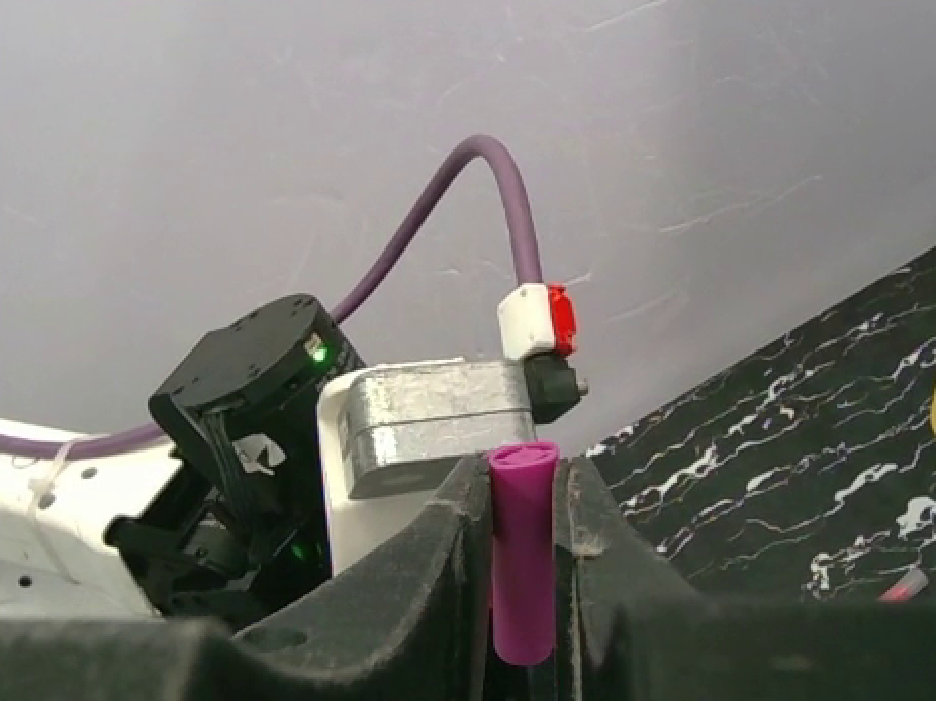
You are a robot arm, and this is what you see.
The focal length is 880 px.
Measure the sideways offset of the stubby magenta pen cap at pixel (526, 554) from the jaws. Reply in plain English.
The off-center distance of the stubby magenta pen cap at pixel (526, 554) from the gripper centerline is 1 mm right.
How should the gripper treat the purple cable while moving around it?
Avoid snagging or pulling it
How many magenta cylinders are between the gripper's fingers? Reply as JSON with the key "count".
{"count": 1}
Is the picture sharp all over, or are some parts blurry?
Some parts are blurry, especially the dark shapes along the bottom edge.
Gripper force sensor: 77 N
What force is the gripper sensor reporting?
77 N
